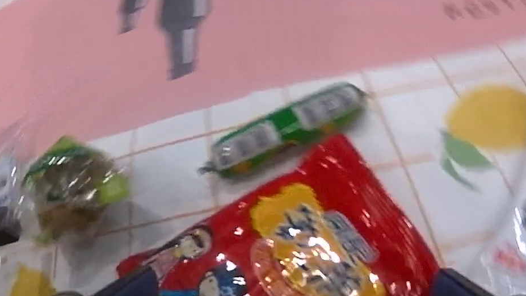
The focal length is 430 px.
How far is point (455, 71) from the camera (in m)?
0.245
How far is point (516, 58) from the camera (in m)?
0.246
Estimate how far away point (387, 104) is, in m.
0.236
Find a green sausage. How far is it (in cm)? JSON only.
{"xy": [287, 132], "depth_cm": 20.5}
